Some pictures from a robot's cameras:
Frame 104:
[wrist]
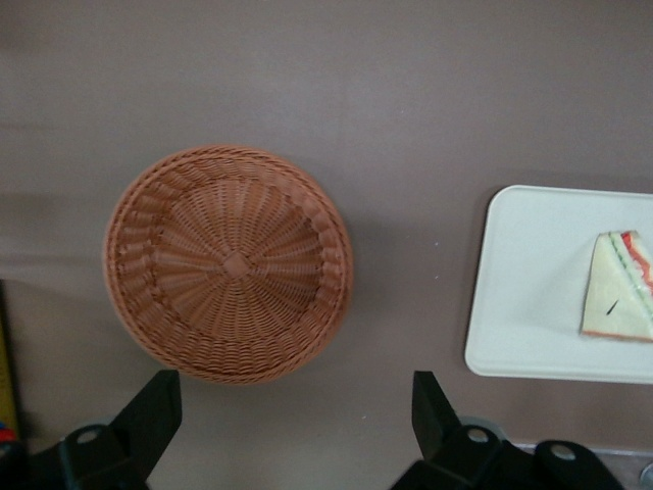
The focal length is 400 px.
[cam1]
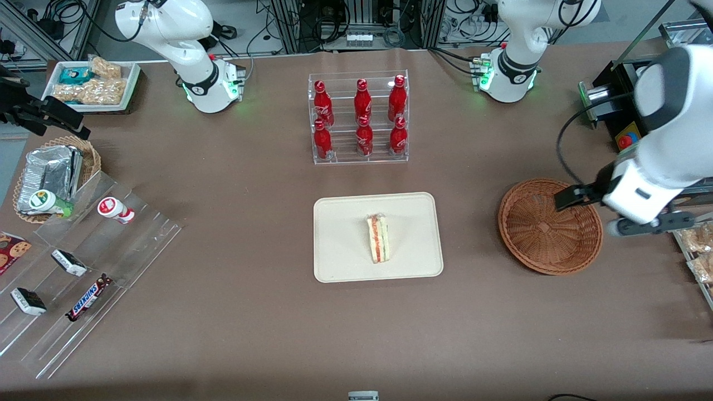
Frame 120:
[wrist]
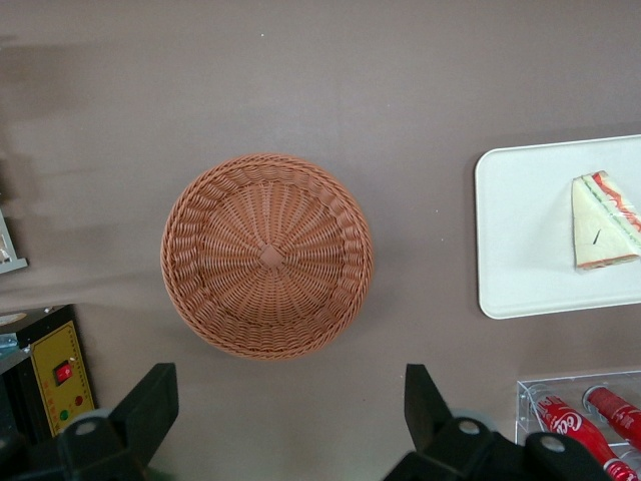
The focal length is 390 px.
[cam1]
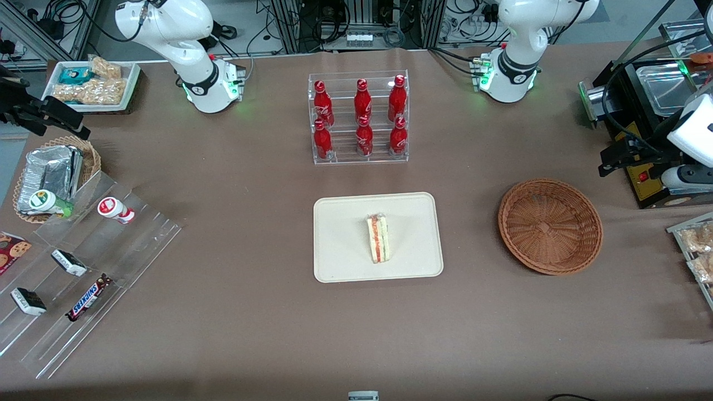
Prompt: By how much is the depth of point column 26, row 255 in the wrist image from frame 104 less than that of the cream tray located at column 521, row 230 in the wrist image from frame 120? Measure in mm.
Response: 84 millimeters

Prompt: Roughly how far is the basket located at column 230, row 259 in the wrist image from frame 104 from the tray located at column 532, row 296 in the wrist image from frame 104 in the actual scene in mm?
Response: 407 millimeters

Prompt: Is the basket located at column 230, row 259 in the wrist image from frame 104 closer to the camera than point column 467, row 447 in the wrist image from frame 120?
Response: no

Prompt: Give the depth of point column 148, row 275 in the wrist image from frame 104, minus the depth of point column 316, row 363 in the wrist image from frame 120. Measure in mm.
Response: -121 millimeters

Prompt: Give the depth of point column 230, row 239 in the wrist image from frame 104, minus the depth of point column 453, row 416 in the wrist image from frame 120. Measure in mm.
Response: 387 millimeters

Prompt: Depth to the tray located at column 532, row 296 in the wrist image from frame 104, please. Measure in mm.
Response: 534 millimeters

